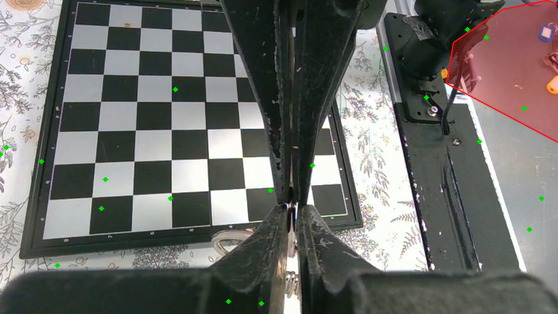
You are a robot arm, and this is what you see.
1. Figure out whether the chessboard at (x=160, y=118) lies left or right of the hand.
Left.
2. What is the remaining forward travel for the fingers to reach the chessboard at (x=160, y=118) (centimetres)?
Roughly 19 cm.
